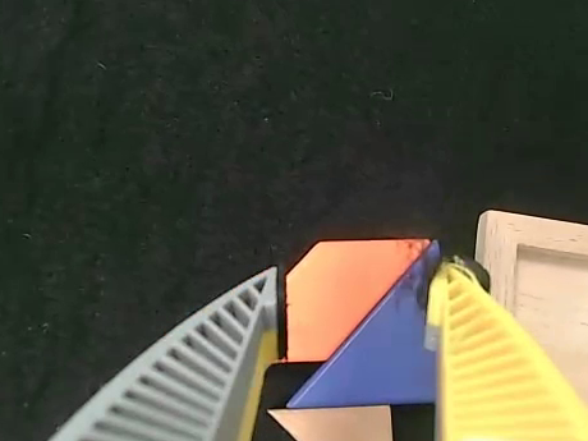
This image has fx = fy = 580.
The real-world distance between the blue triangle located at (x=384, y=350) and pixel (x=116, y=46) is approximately 12.7 cm.
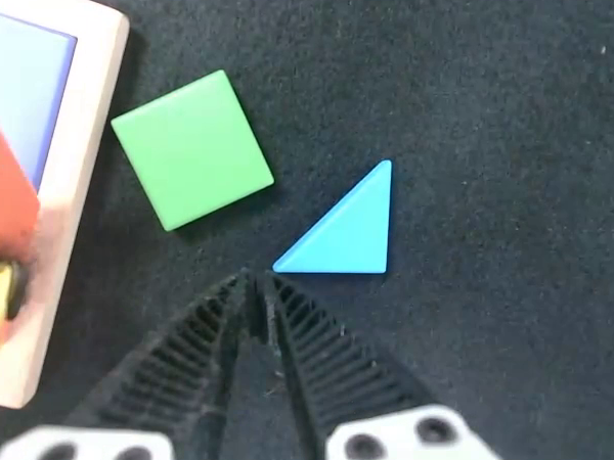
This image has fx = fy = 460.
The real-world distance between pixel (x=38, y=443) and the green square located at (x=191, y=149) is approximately 8.2 cm.
